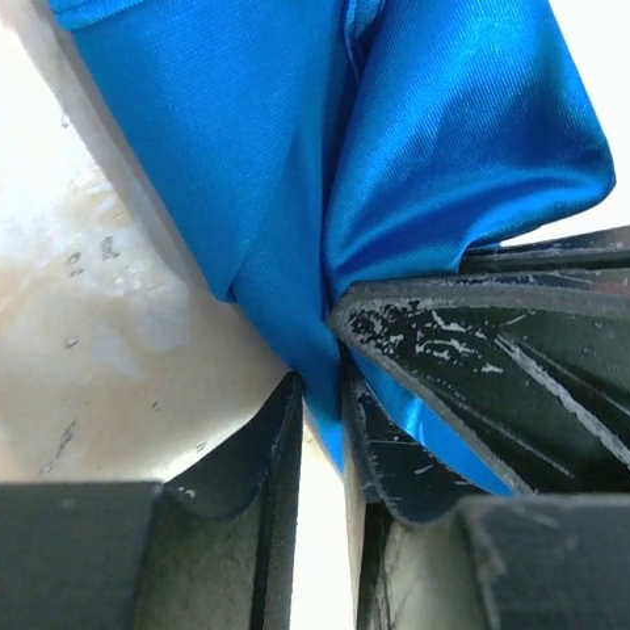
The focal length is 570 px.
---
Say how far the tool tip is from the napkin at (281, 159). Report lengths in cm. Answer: 6.3 centimeters in a straight line.
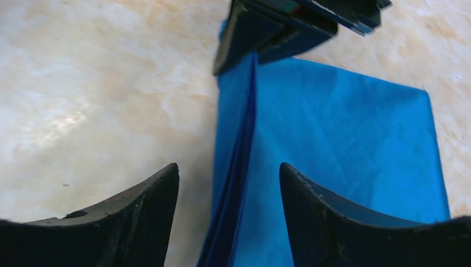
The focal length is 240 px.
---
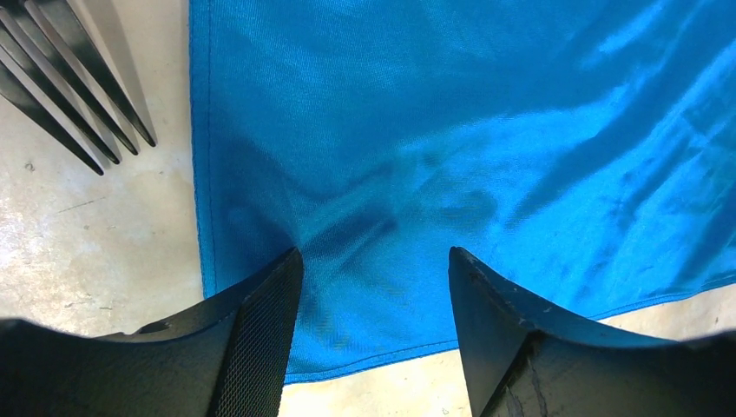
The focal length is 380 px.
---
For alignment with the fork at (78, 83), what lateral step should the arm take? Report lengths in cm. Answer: Approximately 8.4 centimeters left.
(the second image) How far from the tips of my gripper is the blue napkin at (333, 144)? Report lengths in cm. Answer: I'd put it at 10.2 centimeters.
